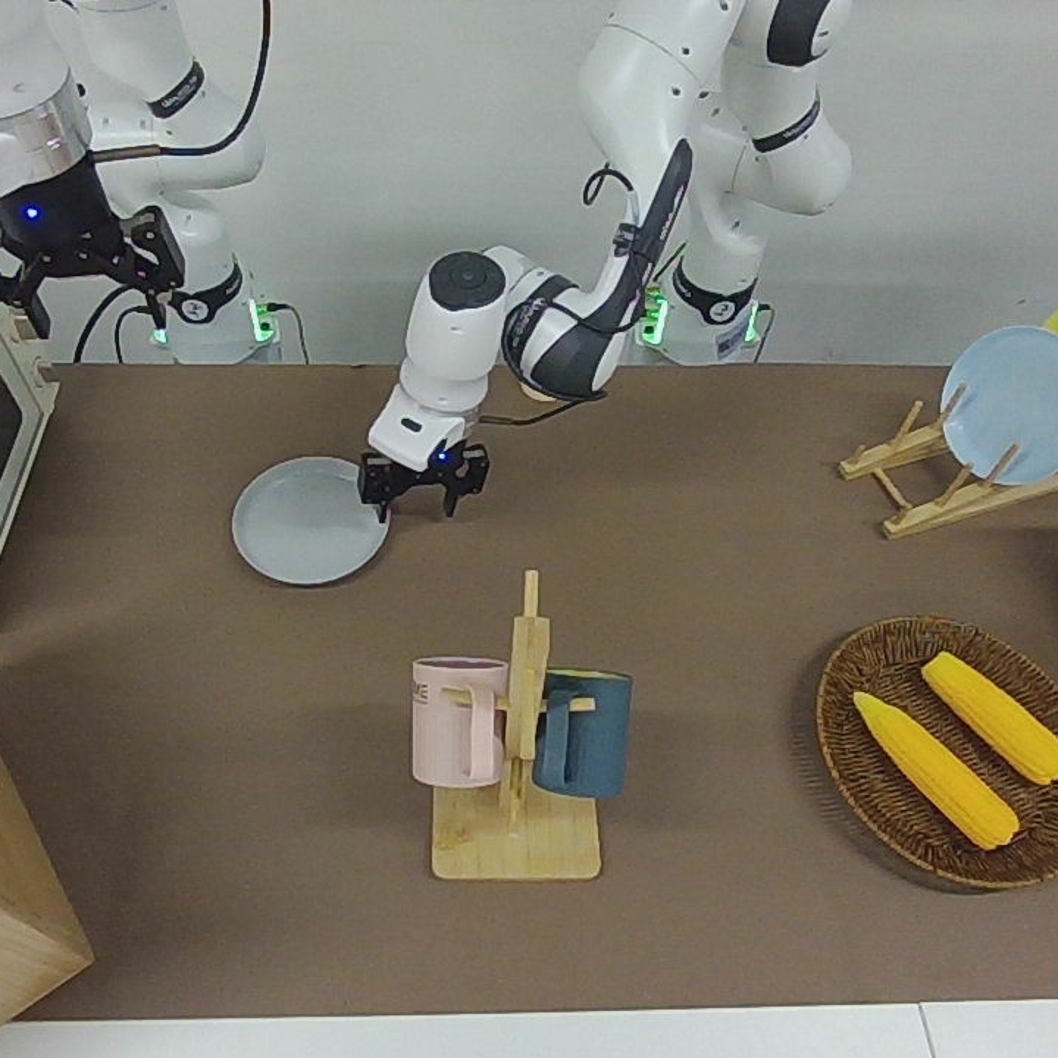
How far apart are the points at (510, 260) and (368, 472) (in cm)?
27.0
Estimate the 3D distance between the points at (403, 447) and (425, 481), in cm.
14.3
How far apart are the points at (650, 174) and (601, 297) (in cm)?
11.6
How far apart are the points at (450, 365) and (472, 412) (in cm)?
8.0
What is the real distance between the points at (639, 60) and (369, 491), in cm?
50.1
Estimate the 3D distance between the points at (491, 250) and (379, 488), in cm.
29.6
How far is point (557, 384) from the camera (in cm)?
86.4
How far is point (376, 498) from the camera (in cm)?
102.4
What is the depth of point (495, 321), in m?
0.815
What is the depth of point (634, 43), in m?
0.796
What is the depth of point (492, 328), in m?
0.817
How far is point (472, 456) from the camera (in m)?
1.012
